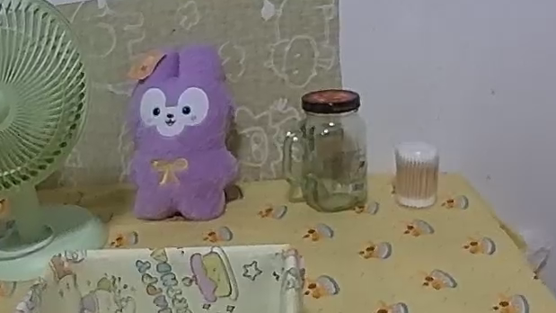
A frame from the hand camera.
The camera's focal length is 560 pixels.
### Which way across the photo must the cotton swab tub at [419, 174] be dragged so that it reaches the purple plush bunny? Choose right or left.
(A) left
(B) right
A

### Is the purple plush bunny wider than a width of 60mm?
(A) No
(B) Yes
B

